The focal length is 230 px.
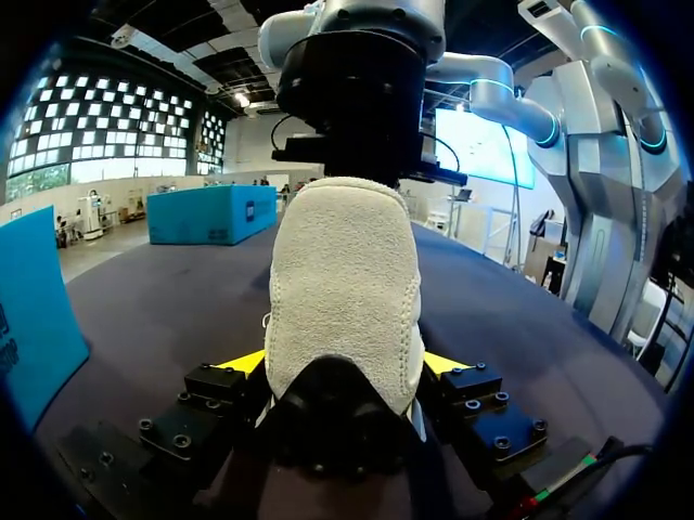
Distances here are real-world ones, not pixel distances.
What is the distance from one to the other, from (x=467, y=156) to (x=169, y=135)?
7.16 metres

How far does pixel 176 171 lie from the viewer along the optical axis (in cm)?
492.0

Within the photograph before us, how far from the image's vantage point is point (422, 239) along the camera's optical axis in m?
0.68

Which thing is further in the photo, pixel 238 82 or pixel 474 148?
pixel 238 82

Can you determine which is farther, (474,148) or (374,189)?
(474,148)

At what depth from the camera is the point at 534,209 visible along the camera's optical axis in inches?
96.03

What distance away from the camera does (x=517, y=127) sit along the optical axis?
39.5cm

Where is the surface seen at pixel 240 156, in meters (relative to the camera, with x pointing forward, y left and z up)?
(6.337, 3.418, 3.567)

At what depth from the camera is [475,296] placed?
29.6 centimetres

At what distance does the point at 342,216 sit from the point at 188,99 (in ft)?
26.27

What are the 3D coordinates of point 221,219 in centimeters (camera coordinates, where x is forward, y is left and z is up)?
(46.2, 28.0, 10.5)

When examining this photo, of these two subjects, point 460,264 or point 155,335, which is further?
point 460,264

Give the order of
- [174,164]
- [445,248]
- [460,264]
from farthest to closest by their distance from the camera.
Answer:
[174,164] → [445,248] → [460,264]

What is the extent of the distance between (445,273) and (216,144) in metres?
8.00

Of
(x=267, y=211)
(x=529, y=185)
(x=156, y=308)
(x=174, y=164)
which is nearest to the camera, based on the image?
(x=156, y=308)

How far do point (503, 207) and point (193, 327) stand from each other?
3.92 meters

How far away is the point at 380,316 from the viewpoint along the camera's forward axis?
81 mm

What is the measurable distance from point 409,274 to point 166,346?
0.672 ft

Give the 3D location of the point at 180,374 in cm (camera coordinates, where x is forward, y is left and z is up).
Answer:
(12.5, 12.3, -8.2)

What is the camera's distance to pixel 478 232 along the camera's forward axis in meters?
3.50

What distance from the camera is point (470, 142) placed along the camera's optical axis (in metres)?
1.64

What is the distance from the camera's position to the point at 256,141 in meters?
6.25

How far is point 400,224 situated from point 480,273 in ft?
1.29
